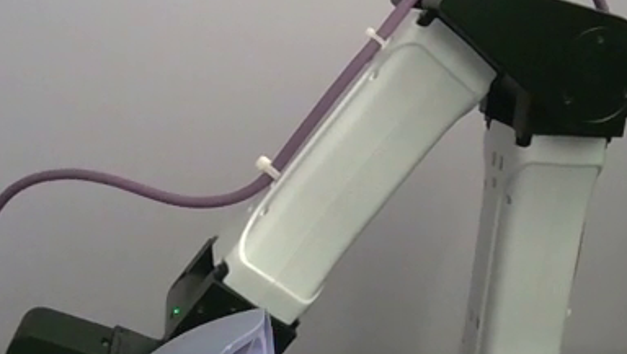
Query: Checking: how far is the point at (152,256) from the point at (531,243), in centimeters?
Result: Just about 52.4 cm.
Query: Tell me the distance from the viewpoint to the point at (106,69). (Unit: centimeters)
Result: Around 77.5 cm.
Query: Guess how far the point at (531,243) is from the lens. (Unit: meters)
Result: Somewhere near 0.408 m.
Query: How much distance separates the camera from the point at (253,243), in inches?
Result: Its depth is about 15.0 in.
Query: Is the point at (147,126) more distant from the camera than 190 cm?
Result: no
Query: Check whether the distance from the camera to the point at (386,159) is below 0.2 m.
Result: no
